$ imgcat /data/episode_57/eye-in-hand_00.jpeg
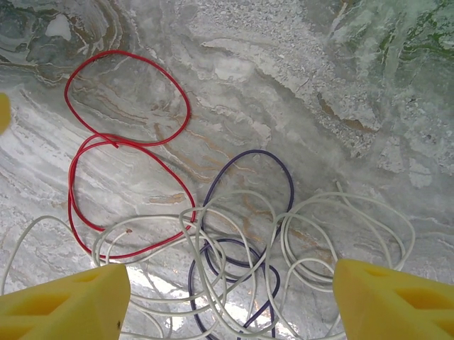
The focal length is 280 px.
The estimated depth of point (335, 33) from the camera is 164 mm.
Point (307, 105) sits 165 mm from the camera.
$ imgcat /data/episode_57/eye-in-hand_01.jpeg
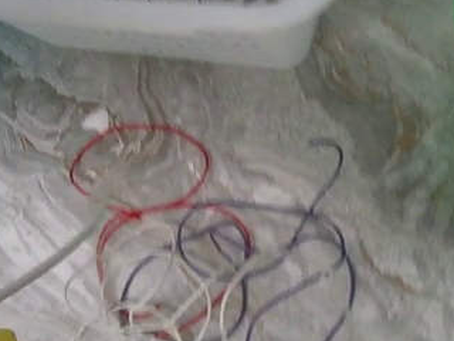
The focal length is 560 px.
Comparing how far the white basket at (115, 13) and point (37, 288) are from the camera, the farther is point (37, 288).
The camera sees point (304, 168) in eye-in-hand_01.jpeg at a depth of 319 mm.
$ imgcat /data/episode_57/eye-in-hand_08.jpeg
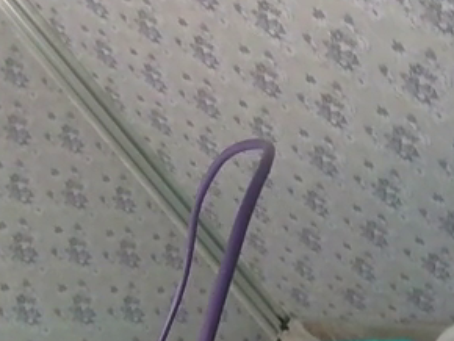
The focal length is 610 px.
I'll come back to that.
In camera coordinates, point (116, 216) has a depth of 960 mm.
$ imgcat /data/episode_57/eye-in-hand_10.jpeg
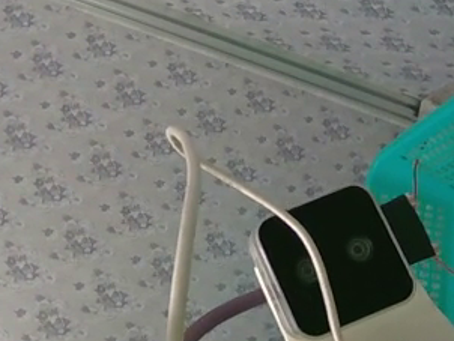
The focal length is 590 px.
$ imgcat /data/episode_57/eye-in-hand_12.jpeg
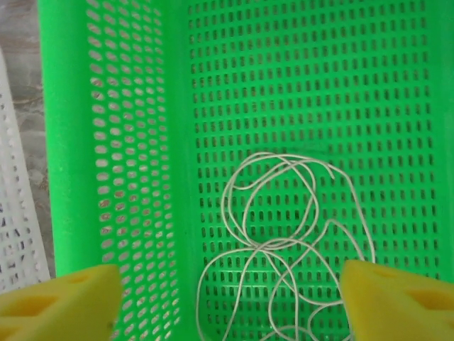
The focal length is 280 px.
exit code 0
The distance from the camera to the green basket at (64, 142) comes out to 132 mm.
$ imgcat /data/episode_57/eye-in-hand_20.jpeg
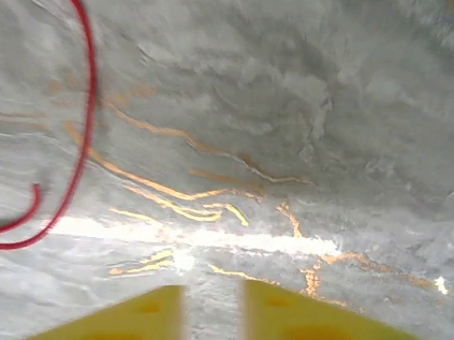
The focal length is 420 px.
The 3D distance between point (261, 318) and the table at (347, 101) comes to 62 mm.
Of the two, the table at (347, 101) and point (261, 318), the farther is the table at (347, 101).
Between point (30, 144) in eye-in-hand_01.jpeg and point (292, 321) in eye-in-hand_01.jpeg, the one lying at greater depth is point (30, 144) in eye-in-hand_01.jpeg.
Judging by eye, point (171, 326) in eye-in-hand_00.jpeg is 174 mm from the camera.
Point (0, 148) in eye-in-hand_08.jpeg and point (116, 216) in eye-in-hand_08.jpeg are 211 mm apart.
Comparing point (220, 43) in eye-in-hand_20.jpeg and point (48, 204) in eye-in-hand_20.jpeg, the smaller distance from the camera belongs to point (220, 43) in eye-in-hand_20.jpeg.
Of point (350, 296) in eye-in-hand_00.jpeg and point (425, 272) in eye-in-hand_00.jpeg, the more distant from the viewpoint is point (425, 272) in eye-in-hand_00.jpeg.
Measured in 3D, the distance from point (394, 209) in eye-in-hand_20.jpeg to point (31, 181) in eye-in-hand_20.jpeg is 108 mm.
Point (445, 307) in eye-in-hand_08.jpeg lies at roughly 859 mm from the camera.
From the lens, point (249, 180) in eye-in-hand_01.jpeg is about 326 mm away.
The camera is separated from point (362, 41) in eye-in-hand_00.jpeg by 161 mm.
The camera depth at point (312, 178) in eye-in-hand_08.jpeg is 827 mm.
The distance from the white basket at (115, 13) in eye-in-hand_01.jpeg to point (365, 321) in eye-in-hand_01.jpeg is 195 mm.
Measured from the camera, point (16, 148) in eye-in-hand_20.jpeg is 126 mm away.
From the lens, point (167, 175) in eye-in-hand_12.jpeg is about 201 mm away.
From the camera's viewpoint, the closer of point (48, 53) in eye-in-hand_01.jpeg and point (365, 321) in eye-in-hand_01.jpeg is point (365, 321) in eye-in-hand_01.jpeg.
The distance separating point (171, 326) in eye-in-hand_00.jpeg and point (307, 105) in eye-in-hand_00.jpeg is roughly 161 mm.
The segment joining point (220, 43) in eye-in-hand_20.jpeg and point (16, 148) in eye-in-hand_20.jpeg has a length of 70 mm.
